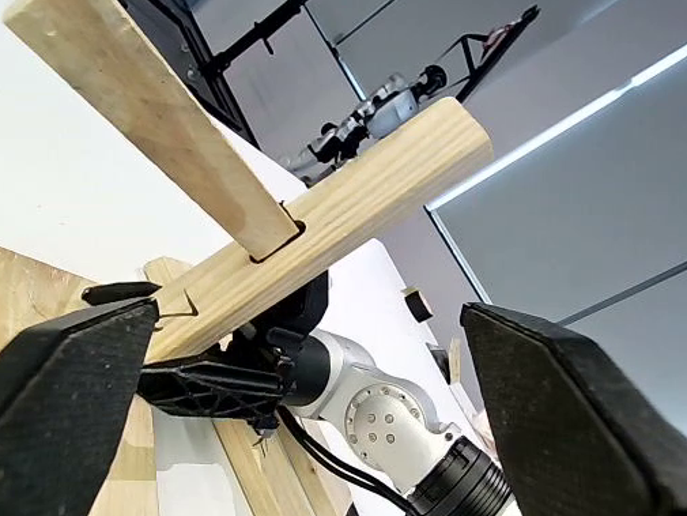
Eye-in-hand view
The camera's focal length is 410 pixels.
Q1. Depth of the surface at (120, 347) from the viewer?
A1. Roughly 7.7 centimeters.

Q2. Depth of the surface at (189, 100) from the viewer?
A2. Roughly 13.0 centimeters.

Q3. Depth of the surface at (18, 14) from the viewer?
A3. Roughly 9.9 centimeters.

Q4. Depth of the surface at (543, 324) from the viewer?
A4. Roughly 7.6 centimeters.

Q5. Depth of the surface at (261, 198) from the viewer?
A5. Roughly 16.4 centimeters.

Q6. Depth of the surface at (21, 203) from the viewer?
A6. Roughly 23.7 centimeters.

